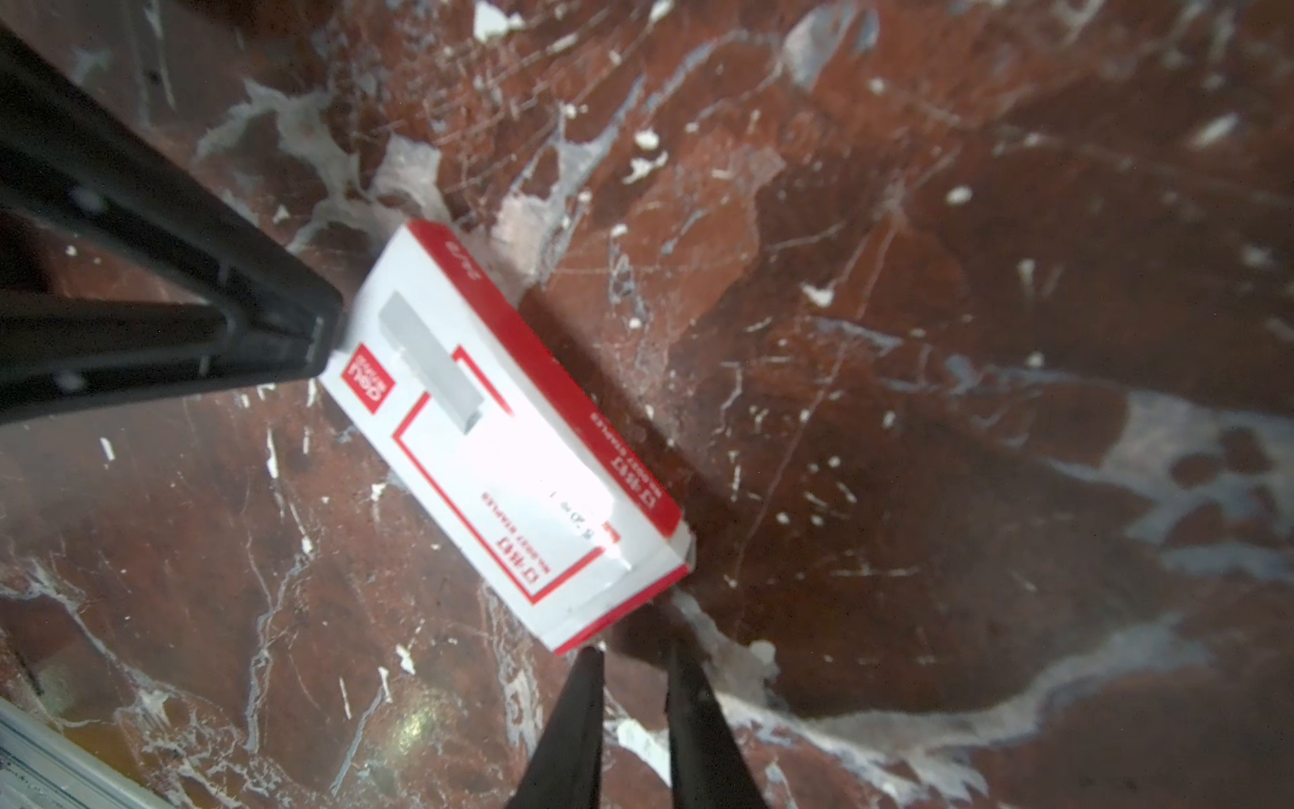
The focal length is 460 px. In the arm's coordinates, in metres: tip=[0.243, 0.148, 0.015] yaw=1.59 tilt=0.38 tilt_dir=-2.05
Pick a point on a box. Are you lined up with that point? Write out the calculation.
Box: at (442, 375)
Where the gripper would land: (637, 640)
Error right in the picture ≈ -0.033 m
Error up in the picture ≈ 0.057 m
Picture right, in the arm's axes = (cos(yaw), sin(yaw)) = (cos(1.59), sin(1.59)) = (-0.019, 1.000)
Picture up, in the arm's axes = (-sin(yaw), cos(yaw)) = (-1.000, -0.019)
Move = error right × picture right + error up × picture up = -0.033 × (-0.019, 1.000) + 0.057 × (-1.000, -0.019) = (-0.056, -0.034) m
Target = tip + move = (0.243, 0.148) + (-0.056, -0.034) = (0.187, 0.114) m
Distance to move = √((-0.056)² + (-0.034)²) = 0.066 m
Lined up (within 0.02 m)? 0.066 ≥ 0.02, so no
